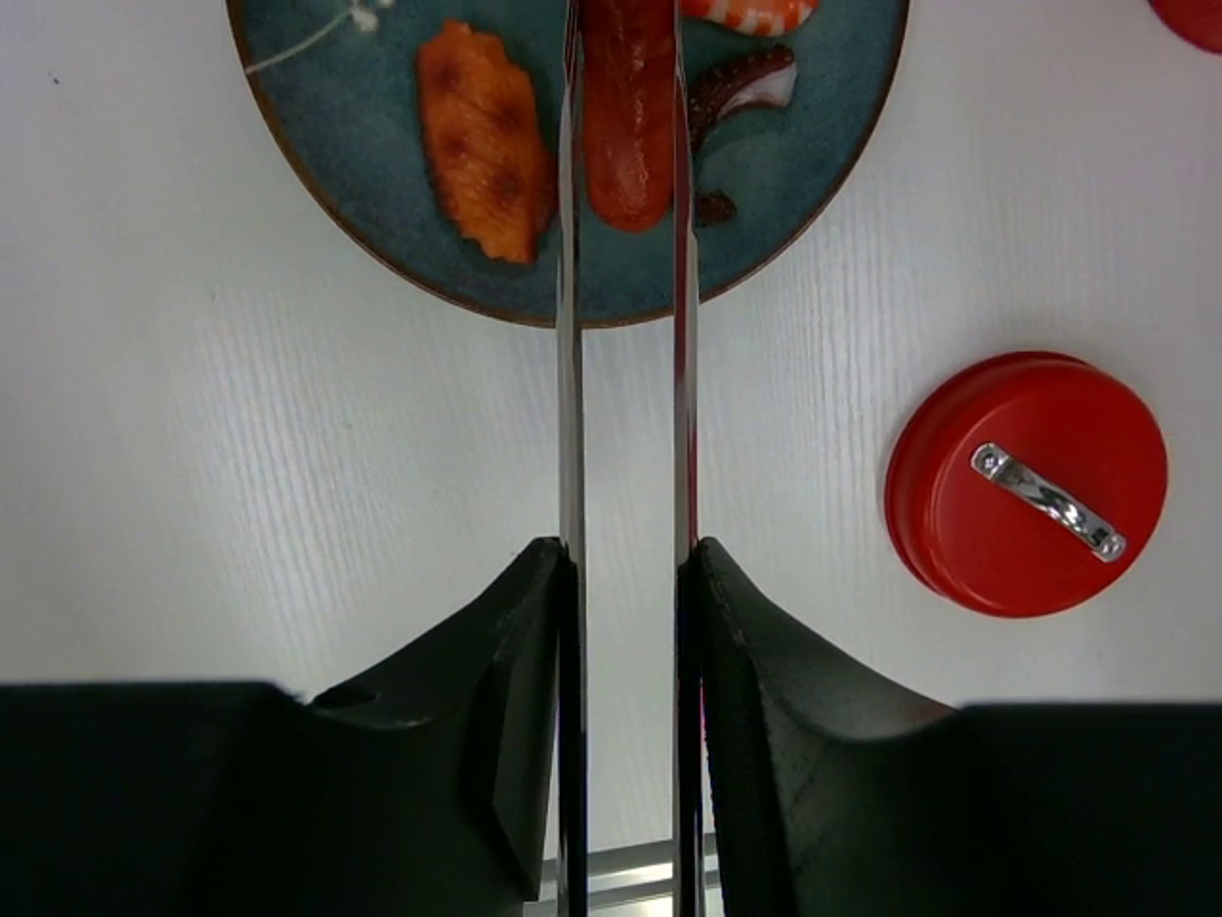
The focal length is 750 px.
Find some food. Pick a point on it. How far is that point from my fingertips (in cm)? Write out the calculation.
Where the fingertips would meet: at (625, 556), depth ≈ 14.9 cm
Food: at (489, 161), depth ≈ 23.7 cm
Forward = object depth - fingertip depth = 23.7 - 14.9 = 8.8 cm
Right of the fingertips ≈ -4.3 cm
Down from the fingertips ≈ -11.4 cm
Total distance = √(forward² + right² + down²) = √(8.8² + (-4.3)² + (-11.4)²) = 15.0 cm
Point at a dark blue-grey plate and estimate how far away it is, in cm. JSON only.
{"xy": [337, 104], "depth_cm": 24.1}
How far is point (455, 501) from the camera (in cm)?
29.6
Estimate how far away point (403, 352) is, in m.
0.280
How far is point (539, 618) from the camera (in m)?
0.104
